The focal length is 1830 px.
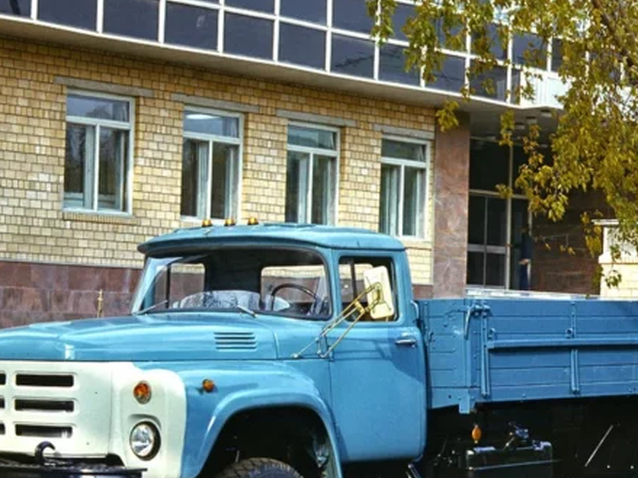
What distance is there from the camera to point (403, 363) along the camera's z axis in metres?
11.2

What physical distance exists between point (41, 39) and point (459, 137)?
10.4m

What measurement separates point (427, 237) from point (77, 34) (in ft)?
32.9

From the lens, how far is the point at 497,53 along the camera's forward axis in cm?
3367

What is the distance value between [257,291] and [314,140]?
74.5ft

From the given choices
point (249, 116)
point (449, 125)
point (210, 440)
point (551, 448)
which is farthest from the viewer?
point (249, 116)

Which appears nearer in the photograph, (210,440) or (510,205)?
(210,440)

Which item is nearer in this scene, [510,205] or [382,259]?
[382,259]

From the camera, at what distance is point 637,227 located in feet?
68.7

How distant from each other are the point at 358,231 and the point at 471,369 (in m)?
1.10

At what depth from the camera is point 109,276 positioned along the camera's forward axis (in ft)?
99.2

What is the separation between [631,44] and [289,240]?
28.3ft

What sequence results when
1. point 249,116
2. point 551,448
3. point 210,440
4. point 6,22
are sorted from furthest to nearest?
point 249,116 → point 6,22 → point 551,448 → point 210,440

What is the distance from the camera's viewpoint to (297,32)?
31.3 metres

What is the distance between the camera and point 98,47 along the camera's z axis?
96.9ft

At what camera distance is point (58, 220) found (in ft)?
96.9

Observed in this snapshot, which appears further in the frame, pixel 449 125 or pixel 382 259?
pixel 449 125

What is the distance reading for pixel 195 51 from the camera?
29.7m

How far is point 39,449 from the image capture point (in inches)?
391

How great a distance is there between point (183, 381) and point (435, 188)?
26.4 metres

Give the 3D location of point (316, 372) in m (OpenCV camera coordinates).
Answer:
(-0.02, 0.78, 10.64)

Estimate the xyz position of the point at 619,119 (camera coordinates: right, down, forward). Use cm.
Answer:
(318, -125, 1950)

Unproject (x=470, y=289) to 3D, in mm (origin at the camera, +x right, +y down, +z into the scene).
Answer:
(3218, 1085, 39078)
